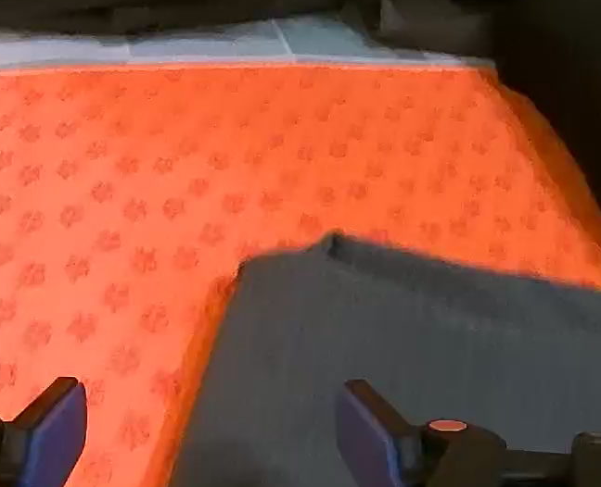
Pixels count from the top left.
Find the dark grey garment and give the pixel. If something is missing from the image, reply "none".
(549,377)

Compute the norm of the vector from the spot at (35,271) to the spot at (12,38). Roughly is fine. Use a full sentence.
The spot at (12,38) lies at a distance from the spot at (35,271) of about 178 mm.

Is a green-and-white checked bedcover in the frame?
No

